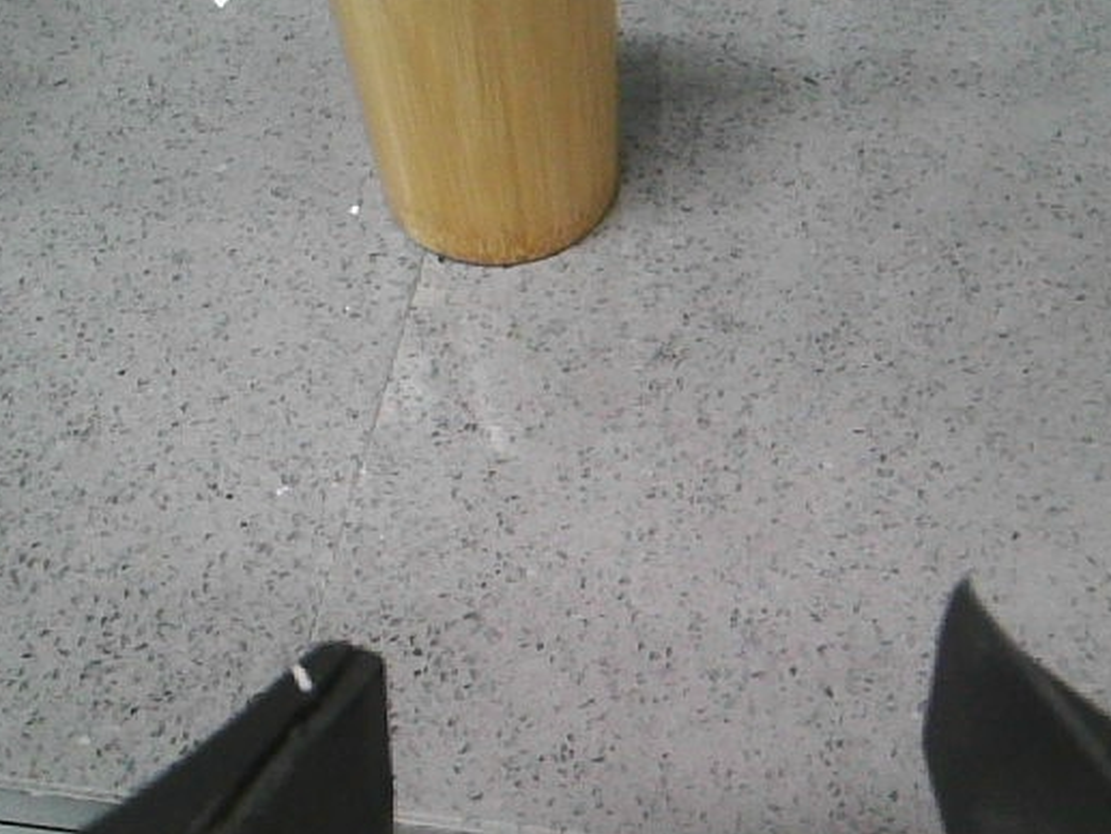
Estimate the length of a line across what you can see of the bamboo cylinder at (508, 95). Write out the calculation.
True span ≈ 7.4 cm
Endpoints: (362, 98), (618, 94)
Span in the image = sqrt((618 - 362)^2 + (98 - 94)^2) = 256 px
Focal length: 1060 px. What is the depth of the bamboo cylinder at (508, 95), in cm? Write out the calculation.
Depth = focal length * true span / span in the image = 1060 * 7.4 / 256 = 30.6 cm
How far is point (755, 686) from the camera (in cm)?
27.2
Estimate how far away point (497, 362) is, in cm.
32.8
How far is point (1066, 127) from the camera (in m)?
0.378
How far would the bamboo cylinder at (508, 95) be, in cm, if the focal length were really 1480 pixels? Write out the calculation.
Depth = focal length * true span / span in the image = 1480 * 7.4 / 256 = 42.8 cm
